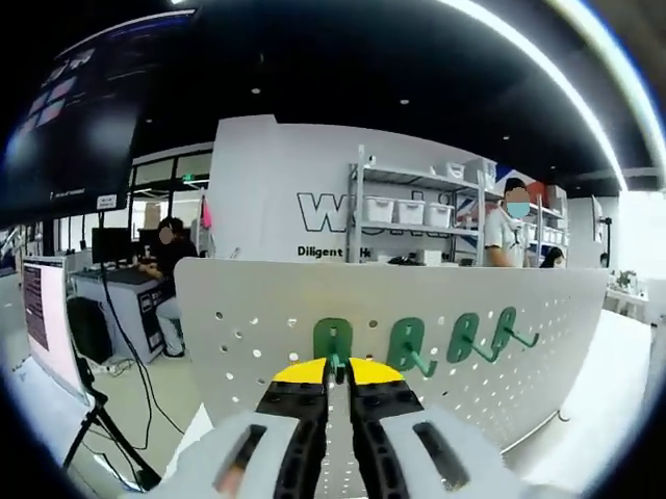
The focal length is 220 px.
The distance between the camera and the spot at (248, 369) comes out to 0.4 ft.
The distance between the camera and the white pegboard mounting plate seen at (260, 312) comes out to 0.4 ft.
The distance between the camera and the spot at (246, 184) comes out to 7.8 ft.
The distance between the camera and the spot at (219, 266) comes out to 0.4 ft.
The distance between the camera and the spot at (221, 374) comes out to 0.4 ft.
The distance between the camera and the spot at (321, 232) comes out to 8.6 ft.
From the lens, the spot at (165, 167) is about 9.0 ft away.
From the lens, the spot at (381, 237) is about 8.7 ft away.
